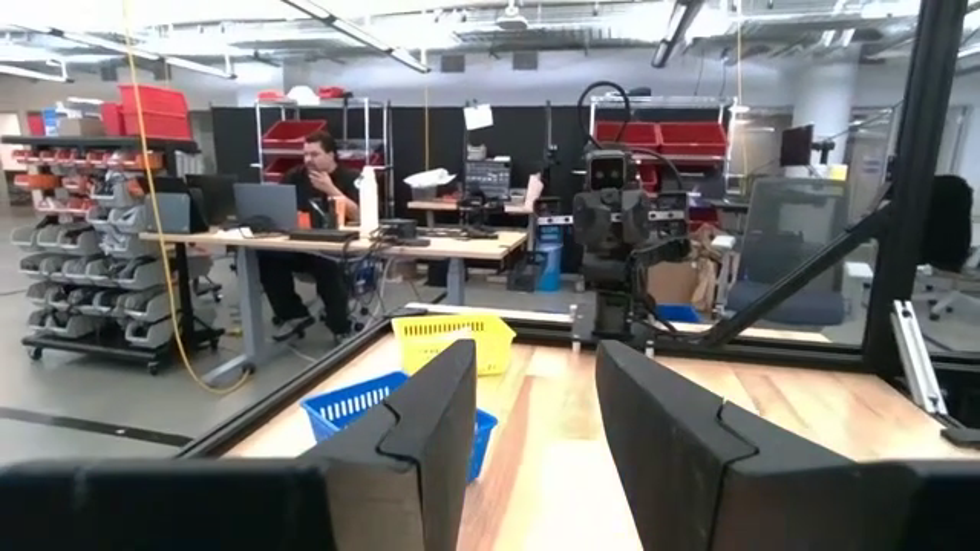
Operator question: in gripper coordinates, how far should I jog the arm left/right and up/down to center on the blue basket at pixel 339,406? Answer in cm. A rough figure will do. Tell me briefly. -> You'd move 16 cm to the left and 22 cm down.
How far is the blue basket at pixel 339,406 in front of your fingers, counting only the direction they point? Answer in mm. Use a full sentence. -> Along the gripper's pointing direction, the blue basket at pixel 339,406 lies ahead of the fingertips by 309 mm.
